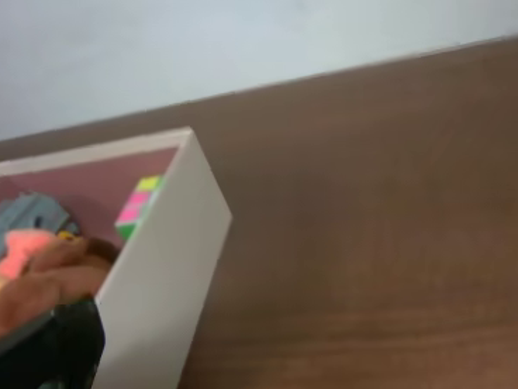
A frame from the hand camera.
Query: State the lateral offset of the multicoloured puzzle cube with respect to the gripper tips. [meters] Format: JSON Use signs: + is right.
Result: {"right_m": -0.143}
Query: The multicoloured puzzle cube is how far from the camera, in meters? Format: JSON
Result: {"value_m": 0.348}
